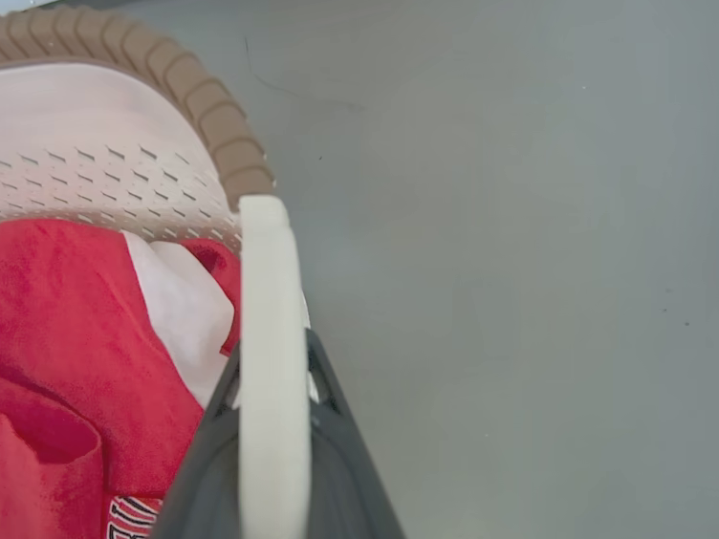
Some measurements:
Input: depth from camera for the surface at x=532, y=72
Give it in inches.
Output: Looking through the camera, the surface at x=532, y=72 is about 9.5 inches away.
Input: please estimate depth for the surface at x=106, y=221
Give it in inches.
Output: The surface at x=106, y=221 has a depth from the camera of 7.7 inches.
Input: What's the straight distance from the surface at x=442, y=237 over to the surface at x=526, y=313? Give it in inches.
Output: Measured in 3D, the distance from the surface at x=442, y=237 to the surface at x=526, y=313 is 2.0 inches.
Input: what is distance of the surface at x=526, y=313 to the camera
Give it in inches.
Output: The distance from the camera to the surface at x=526, y=313 comes out to 8.6 inches.
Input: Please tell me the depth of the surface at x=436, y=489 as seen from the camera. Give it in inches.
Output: From the lens, the surface at x=436, y=489 is about 8.2 inches away.
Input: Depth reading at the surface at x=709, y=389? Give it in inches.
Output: The surface at x=709, y=389 has a depth from the camera of 8.1 inches.
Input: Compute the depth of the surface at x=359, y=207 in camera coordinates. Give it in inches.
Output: The photo places the surface at x=359, y=207 at a depth of 9.4 inches.
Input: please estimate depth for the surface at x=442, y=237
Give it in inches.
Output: The depth of the surface at x=442, y=237 is 9.1 inches.
